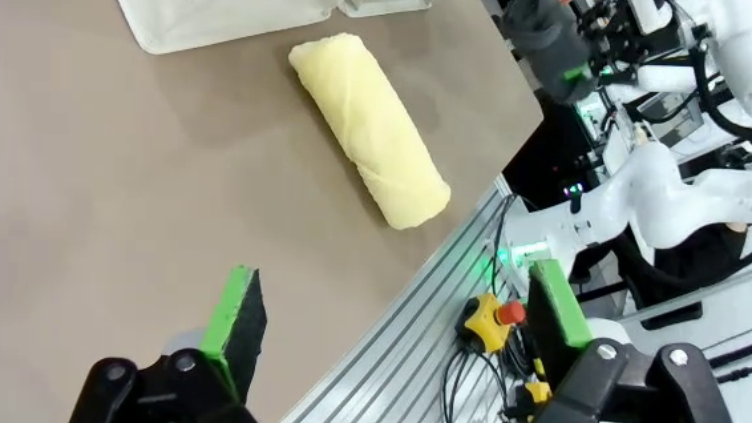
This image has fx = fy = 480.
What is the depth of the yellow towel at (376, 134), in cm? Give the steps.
True size: about 21.3 cm
Opposite edges: (319, 40), (428, 218)
Apparent size = sqrt((428 - 319)^2 + (218 - 40)^2) = 209 px
Distance from the camera = focal length * true size / apparent size = 480 * 21.3 / 209 = 48.9 cm
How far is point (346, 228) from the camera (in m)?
0.479
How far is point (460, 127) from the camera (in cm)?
75.4
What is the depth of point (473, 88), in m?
0.857
